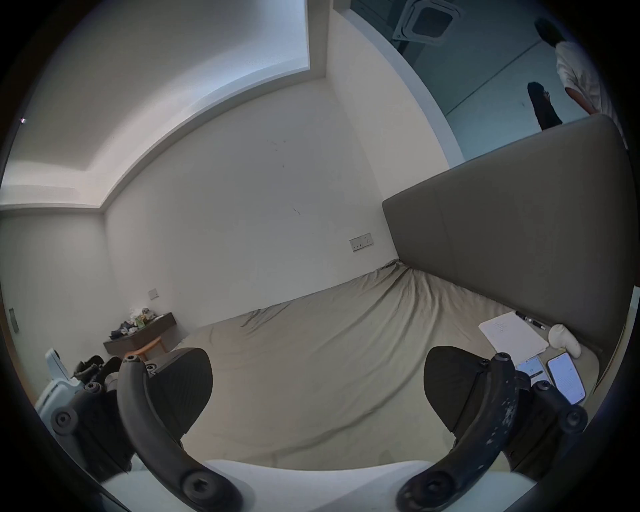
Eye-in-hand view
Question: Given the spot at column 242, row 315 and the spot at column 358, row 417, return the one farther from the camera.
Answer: the spot at column 242, row 315

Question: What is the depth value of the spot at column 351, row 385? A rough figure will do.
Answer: around 0.5 meters

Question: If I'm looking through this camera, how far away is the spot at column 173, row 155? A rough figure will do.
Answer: around 1.3 meters

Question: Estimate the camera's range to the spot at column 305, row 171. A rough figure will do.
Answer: around 1.4 meters

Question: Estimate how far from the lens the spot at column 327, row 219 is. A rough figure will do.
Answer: around 1.4 meters

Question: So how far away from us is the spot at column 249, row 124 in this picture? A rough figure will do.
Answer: around 1.3 meters

